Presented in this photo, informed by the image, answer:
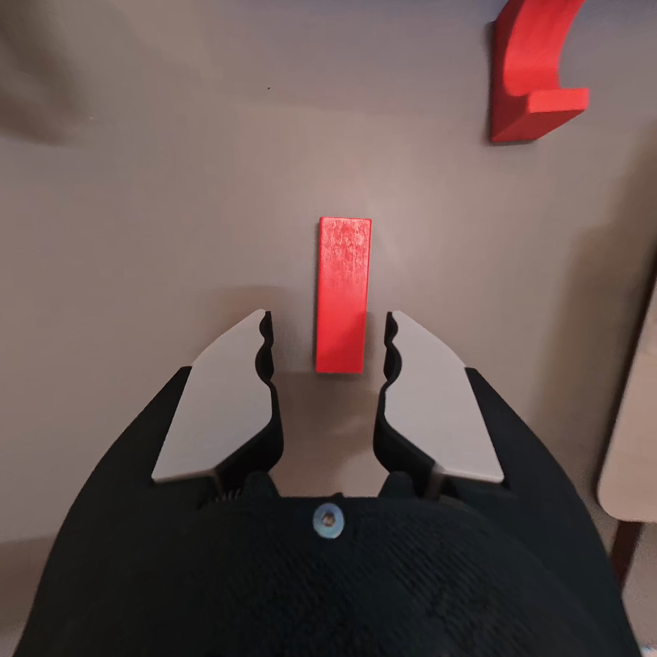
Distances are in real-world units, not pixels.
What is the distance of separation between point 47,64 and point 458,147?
0.23 meters

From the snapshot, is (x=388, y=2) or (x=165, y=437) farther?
(x=388, y=2)

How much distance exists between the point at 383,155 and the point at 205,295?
0.14 meters

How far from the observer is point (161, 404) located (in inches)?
3.06

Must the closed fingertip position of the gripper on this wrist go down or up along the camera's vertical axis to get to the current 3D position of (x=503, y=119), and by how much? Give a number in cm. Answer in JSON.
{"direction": "up", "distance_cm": 10.6}

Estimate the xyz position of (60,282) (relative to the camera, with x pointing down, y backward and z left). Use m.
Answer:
(-0.028, -0.167, 0.162)

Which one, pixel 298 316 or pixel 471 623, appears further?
pixel 298 316

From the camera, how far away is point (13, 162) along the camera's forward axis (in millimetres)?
154

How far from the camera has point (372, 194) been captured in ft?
0.54

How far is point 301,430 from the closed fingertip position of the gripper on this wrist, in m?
0.09

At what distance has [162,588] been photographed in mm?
42

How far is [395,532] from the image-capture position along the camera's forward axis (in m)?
0.05

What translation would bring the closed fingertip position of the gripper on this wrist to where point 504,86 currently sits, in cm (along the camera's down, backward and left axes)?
(-12.1, -0.1, -9.3)

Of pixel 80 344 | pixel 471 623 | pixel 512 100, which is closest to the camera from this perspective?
pixel 471 623

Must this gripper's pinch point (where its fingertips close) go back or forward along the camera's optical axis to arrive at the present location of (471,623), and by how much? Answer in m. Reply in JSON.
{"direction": "back", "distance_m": 0.106}

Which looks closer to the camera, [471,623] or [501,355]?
[471,623]

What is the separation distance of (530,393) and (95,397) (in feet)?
0.97

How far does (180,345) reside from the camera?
17.7cm

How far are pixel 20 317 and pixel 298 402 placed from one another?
7.08 inches

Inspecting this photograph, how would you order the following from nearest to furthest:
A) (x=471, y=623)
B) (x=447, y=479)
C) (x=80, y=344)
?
(x=471, y=623)
(x=447, y=479)
(x=80, y=344)

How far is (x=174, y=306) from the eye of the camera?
0.17 meters

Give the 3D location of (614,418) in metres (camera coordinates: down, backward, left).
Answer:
(0.065, -0.199, -0.207)

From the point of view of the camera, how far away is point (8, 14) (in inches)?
5.56

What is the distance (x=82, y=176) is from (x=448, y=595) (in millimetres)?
233

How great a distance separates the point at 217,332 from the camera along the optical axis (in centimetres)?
17.7

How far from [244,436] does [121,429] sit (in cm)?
17.2

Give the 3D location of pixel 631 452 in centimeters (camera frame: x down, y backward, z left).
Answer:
(9.0, -20.0, -22.0)
